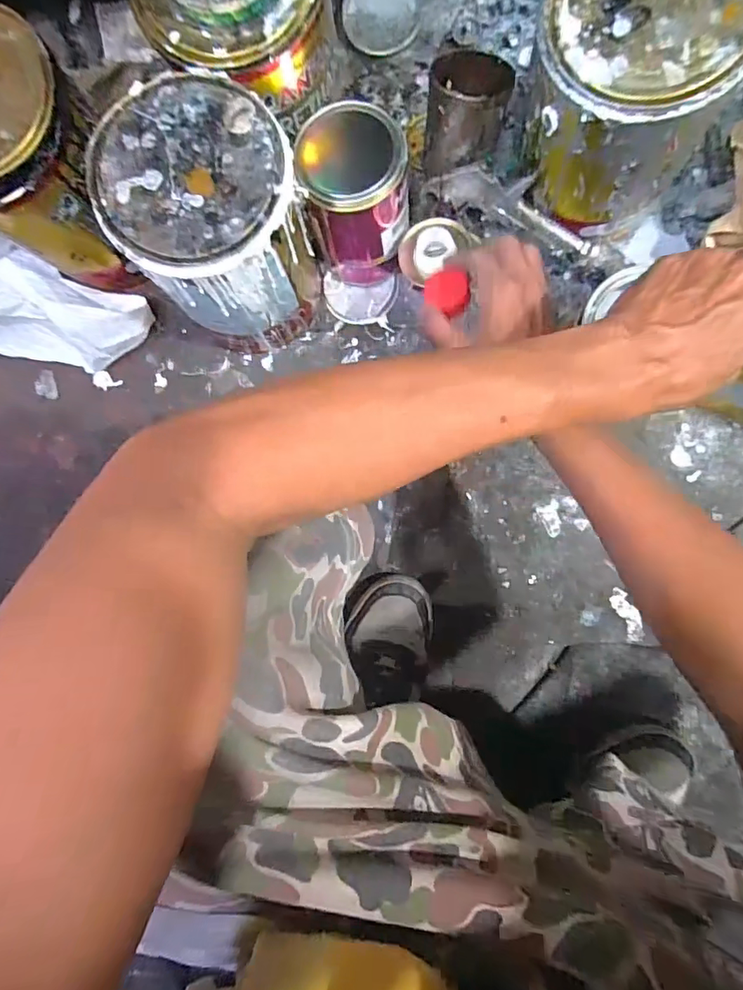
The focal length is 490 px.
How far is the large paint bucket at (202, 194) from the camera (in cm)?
49.1
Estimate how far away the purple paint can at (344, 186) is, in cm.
51.3
